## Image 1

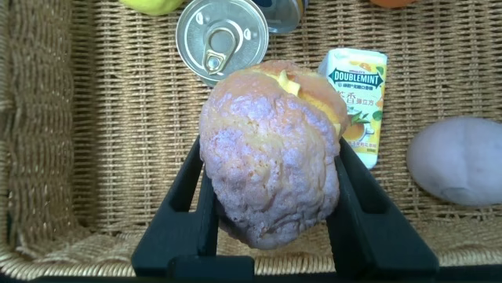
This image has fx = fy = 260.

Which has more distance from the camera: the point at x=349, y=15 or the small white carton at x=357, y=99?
The point at x=349, y=15
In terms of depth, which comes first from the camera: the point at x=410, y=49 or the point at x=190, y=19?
The point at x=190, y=19
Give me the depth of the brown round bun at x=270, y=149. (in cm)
7.7 cm
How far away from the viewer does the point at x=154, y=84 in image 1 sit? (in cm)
21.8 cm
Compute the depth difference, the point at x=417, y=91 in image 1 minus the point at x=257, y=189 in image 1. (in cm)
14.4 cm
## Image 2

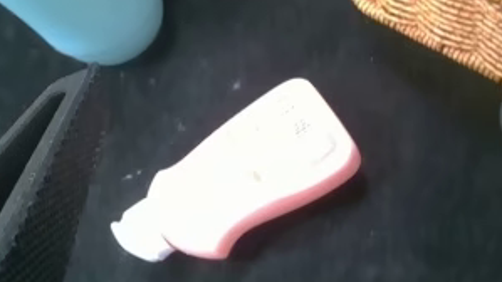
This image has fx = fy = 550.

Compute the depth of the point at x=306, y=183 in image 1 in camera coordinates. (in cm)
7.8 cm
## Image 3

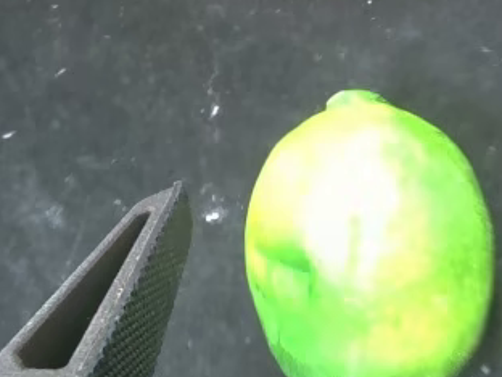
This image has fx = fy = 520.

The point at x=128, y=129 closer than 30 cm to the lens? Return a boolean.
True
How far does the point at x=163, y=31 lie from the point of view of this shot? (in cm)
19.4 cm
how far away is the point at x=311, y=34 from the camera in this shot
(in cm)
18.0 cm
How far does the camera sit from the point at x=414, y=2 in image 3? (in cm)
17.2 cm
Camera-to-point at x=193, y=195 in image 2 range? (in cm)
24.7 cm
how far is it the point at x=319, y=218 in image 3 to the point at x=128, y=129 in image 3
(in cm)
10.1 cm
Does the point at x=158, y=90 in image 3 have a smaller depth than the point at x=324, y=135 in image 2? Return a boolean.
True
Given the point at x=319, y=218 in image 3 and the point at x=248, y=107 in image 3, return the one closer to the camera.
The point at x=319, y=218 in image 3
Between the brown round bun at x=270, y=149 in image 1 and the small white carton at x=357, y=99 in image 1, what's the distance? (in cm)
12.1 cm
